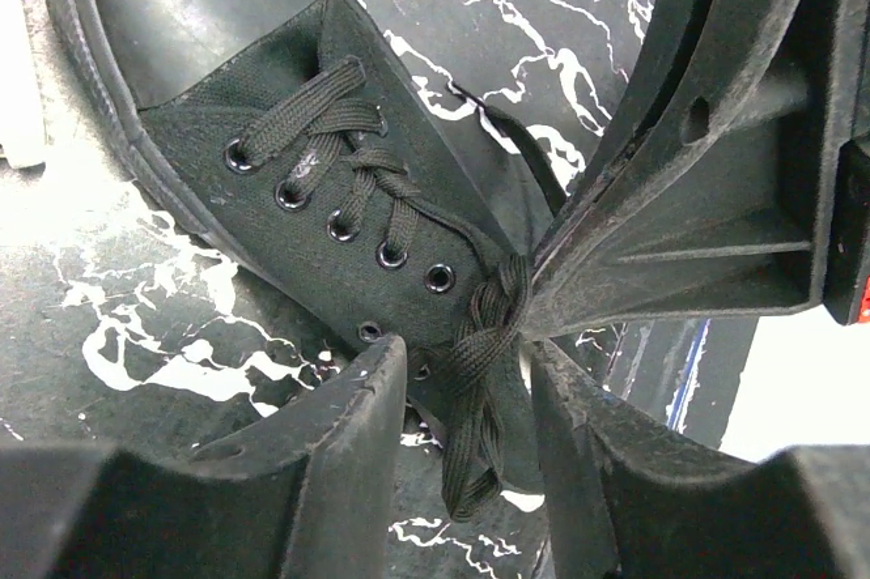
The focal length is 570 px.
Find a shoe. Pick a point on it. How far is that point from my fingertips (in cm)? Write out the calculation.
Where the fingertips would meet: pixel (466, 347), depth: about 14.9 cm
Shoe: pixel (275, 136), depth: about 14.9 cm
Ahead = object depth - fingertip depth = 14.9 - 14.9 = 0.0 cm
Right of the fingertips: about -5.0 cm
Down from the fingertips: about -5.6 cm
Straight-line distance = sqrt(ahead^2 + right^2 + down^2) = sqrt(0.0^2 + (-5.0)^2 + (-5.6)^2) = 7.5 cm
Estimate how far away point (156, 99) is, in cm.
13.9
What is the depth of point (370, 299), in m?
0.17
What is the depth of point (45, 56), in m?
0.16
